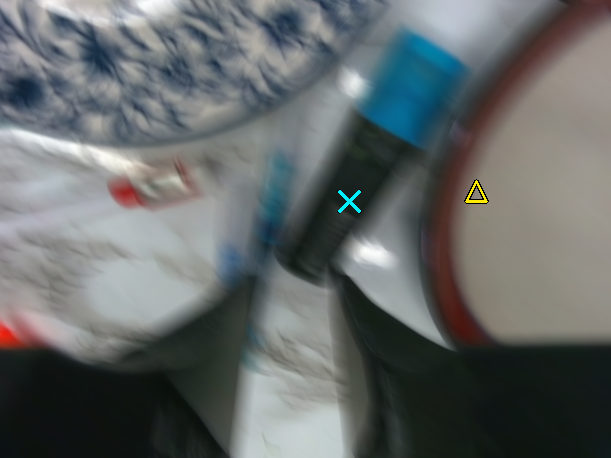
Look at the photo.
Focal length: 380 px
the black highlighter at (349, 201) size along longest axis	0.10 metres
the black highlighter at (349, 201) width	0.03 metres
